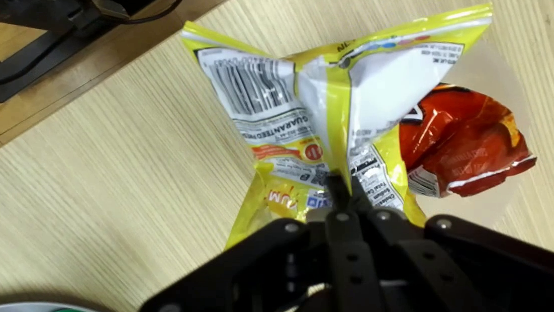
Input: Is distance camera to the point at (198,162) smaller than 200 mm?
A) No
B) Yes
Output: A
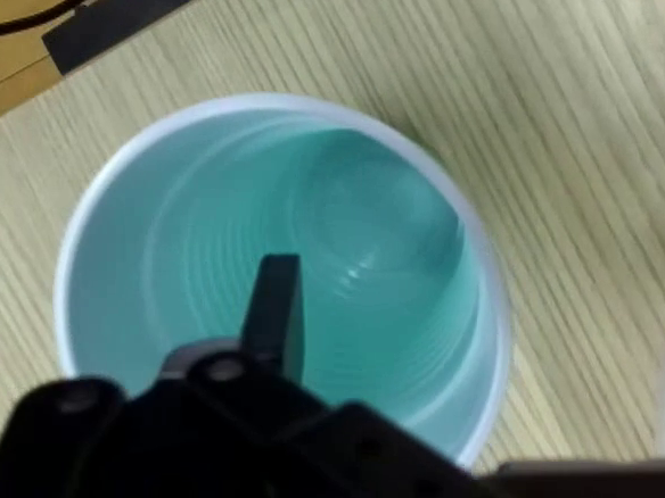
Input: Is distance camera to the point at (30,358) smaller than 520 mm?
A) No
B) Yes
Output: B
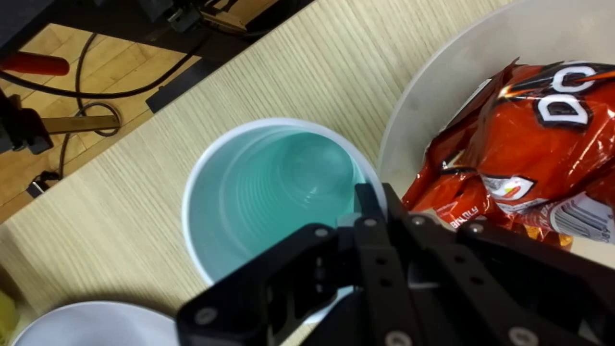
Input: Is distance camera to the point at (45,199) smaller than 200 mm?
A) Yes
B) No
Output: B
